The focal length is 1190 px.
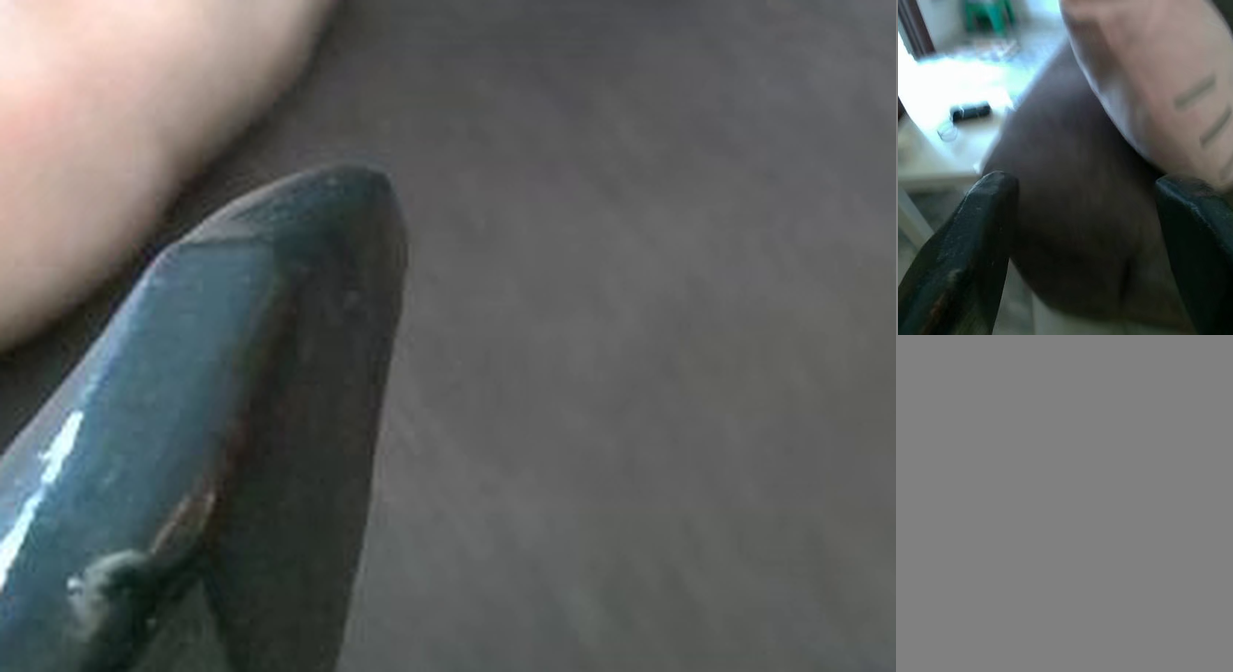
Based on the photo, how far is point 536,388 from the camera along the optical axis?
44.5 centimetres

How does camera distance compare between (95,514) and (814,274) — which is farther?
(814,274)

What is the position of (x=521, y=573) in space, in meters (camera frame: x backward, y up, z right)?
(-0.418, -0.080, 0.026)

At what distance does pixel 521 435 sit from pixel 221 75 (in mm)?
201

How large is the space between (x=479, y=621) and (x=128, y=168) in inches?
8.25

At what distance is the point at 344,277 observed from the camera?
0.259ft

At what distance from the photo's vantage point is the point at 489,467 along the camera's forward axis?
0.433 metres

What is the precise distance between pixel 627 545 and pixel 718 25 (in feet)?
0.956

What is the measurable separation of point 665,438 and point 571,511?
0.043 metres

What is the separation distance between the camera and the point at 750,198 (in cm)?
48.7

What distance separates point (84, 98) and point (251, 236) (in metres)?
0.379

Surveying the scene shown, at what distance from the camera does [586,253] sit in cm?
47.9

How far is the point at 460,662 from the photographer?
417 millimetres

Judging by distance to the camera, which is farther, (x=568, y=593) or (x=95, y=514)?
(x=568, y=593)

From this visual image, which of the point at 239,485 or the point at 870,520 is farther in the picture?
the point at 870,520

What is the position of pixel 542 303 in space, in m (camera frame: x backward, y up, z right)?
(-0.466, 0.013, 0.037)

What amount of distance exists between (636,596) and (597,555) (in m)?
0.019

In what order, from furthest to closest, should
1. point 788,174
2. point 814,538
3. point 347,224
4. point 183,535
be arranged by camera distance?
point 788,174
point 814,538
point 347,224
point 183,535

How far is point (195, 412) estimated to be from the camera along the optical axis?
0.064m

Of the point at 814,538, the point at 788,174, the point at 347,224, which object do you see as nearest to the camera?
the point at 347,224

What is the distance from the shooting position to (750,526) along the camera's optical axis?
413 millimetres

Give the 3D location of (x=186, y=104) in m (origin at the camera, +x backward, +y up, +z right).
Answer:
(-0.482, 0.093, -0.103)

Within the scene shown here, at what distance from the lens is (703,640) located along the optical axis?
15.97 inches
